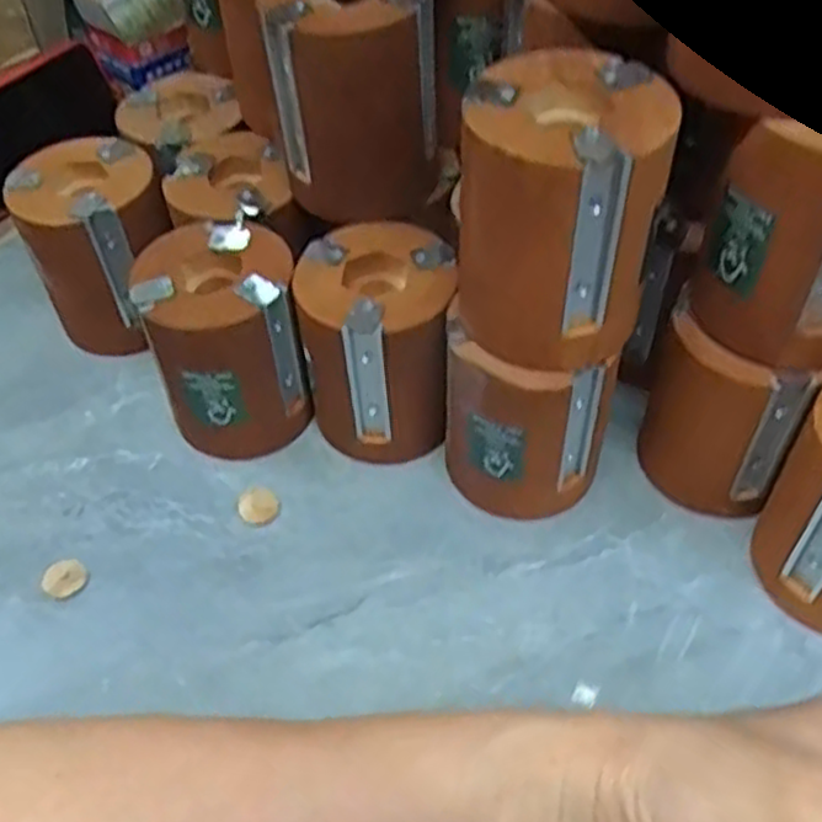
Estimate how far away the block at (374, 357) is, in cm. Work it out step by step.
Edges: (377, 221), (377, 463)
Actual span ≈ 12.4 cm
Span in the image = 463 − 221 = 242 px
Focal length ≈ 870 px
Depth = focal length × actual span / span in the image = 870 × 12.4 / 242 = 44.6 cm
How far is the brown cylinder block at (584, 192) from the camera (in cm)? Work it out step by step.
Edges: (570, 48), (570, 372)
Actual span ≈ 12.8 cm
Span in the image = 372 − 48 = 324 px
Depth = focal length × actual span / span in the image = 870 × 12.8 / 324 = 34.4 cm
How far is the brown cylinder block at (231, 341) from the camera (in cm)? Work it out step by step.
Edges: (219, 224), (219, 458)
Actual span ≈ 12.2 cm
Span in the image = 458 − 224 = 234 px
Depth = focal length × actual span / span in the image = 870 × 12.2 / 234 = 45.4 cm
